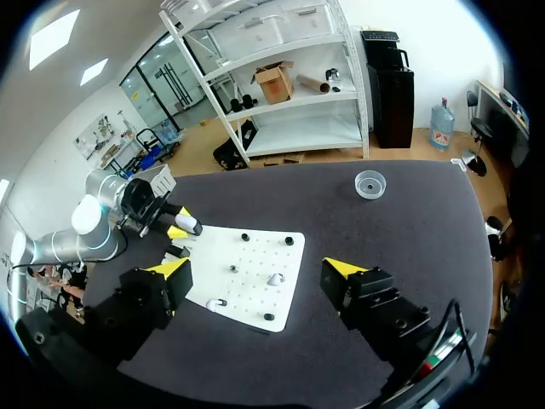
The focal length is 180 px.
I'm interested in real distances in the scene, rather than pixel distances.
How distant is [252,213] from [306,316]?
220 mm

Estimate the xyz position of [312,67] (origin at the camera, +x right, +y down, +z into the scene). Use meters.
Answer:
(0.444, -1.146, 1.221)

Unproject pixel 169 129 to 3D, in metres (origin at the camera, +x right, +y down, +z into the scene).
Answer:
(-1.690, -1.283, 2.821)

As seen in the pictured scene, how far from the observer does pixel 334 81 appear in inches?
43.55

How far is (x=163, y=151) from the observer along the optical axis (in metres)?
2.98

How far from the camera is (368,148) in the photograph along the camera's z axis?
4.059 ft

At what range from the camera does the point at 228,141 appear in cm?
206.7

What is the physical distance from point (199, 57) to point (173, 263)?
3.61 meters

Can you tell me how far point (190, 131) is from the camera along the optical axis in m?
3.57

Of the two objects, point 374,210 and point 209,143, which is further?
point 209,143

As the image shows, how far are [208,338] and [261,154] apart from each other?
172.4 centimetres

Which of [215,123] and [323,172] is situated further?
[215,123]

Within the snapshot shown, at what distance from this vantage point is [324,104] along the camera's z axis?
60.18 inches

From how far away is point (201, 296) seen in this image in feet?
0.88

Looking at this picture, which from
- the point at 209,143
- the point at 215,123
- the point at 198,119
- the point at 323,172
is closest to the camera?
the point at 323,172

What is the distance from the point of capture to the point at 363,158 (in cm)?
130.7

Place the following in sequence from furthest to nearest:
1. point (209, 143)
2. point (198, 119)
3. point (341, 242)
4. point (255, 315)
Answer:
point (198, 119), point (209, 143), point (341, 242), point (255, 315)

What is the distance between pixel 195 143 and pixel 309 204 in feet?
9.90

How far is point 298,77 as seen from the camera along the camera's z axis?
128.0cm

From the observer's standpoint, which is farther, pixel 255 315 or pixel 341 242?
pixel 341 242

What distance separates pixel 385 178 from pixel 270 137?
1571mm

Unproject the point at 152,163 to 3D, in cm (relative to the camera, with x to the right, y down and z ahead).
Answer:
(-216.0, -70.4, 302.1)

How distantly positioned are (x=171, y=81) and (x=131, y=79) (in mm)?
1215
